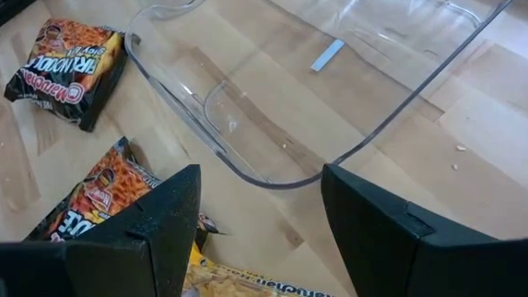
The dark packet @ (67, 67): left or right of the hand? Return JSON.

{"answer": "left"}

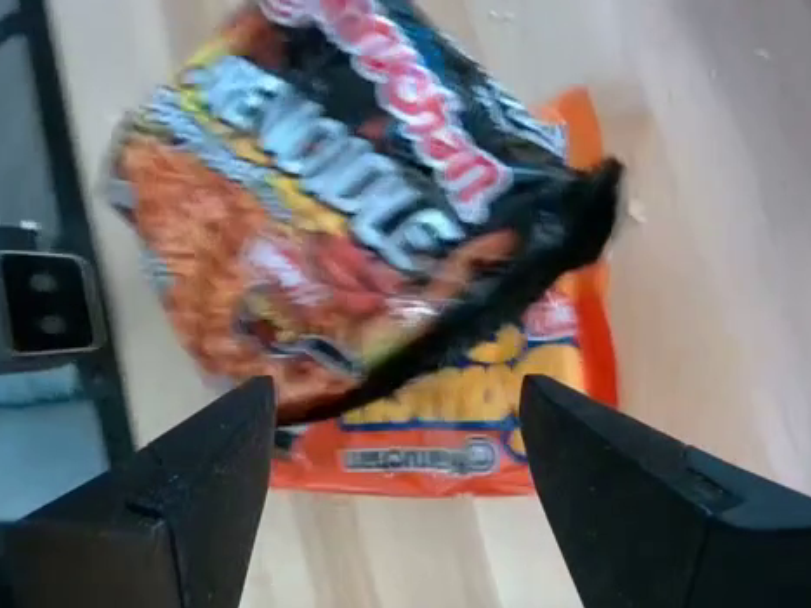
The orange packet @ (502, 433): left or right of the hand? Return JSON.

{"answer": "right"}

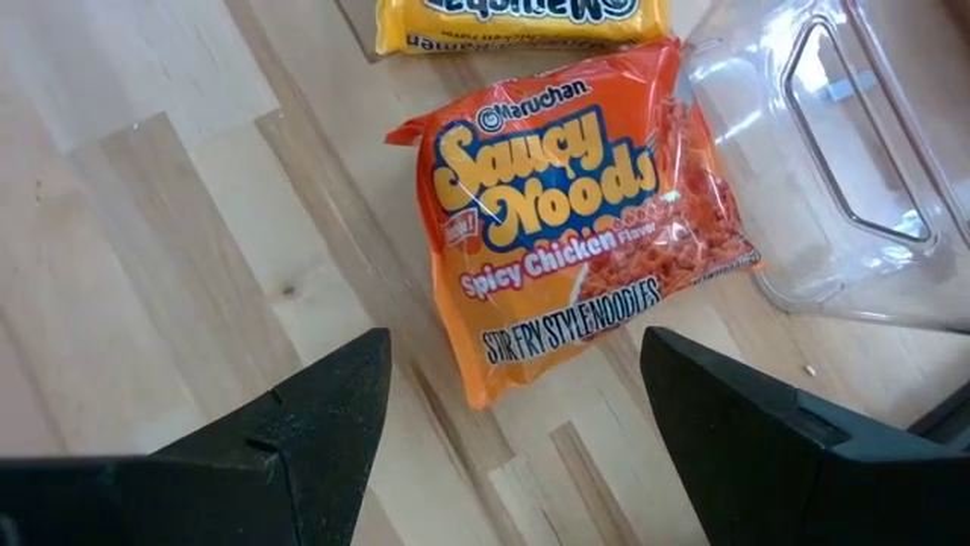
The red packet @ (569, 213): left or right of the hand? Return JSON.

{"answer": "right"}

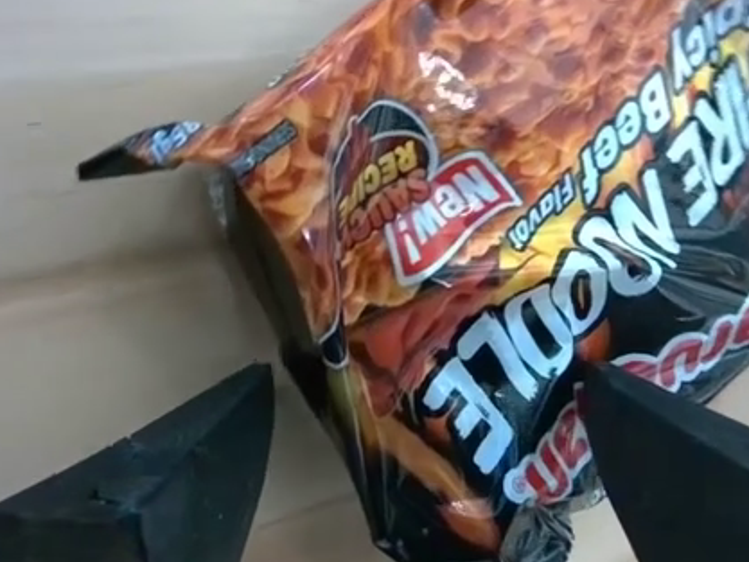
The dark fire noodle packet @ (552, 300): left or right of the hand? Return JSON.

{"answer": "right"}

